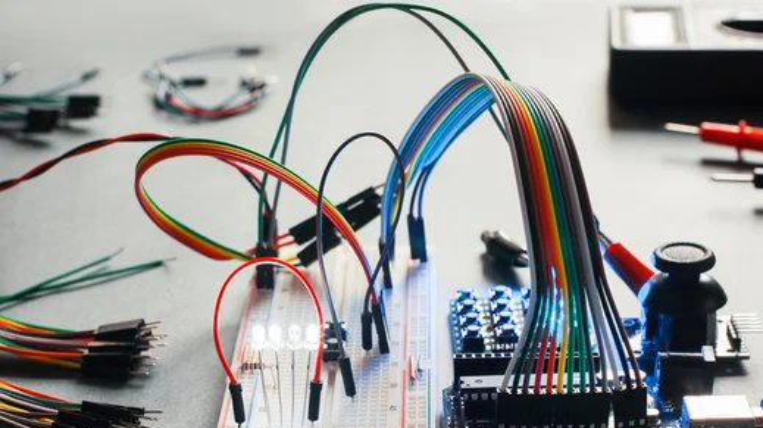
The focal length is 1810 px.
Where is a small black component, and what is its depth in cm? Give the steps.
Pixel: (681, 300)
Opposite edges: (672, 350), (691, 243)
Size in the image = √((691 - 672)² + (350 - 243)²) = 109 px
Physical size ≈ 3.1 cm
Depth = focal length · physical size / size in the image = 1810 · 3.1 / 109 = 51.5 cm
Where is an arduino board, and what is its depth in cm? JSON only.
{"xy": [553, 418], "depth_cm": 46.4}
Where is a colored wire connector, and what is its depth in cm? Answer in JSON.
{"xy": [546, 236], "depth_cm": 44.8}
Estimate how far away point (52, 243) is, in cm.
60.8
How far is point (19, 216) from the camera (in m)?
0.629
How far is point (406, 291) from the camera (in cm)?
54.7
